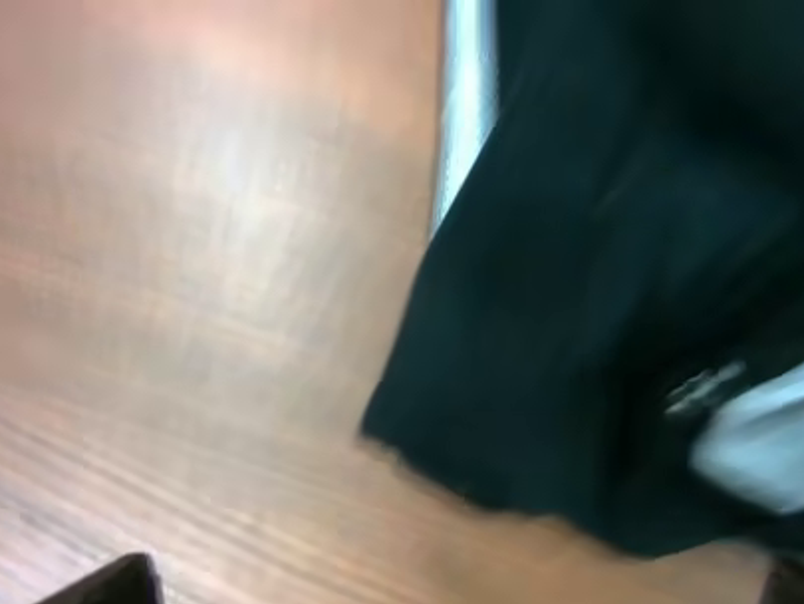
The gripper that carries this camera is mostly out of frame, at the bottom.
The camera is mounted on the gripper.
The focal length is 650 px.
Input: camera image wise should i go up or down to be aiming at the black cloth at (771, 169)
Output: up
Input: The black cloth at (771, 169) is on the left or the right of the end effector?
Output: right
Input: How far must the fingertips go to be at the fabric at (797, 444), in millimeters? Write numbers in words.
Output: one hundred twenty-three millimetres
Input: Robot self-check: advance 88 millimetres in gripper direction; still short of the black cloth at (771, 169)?
Output: yes
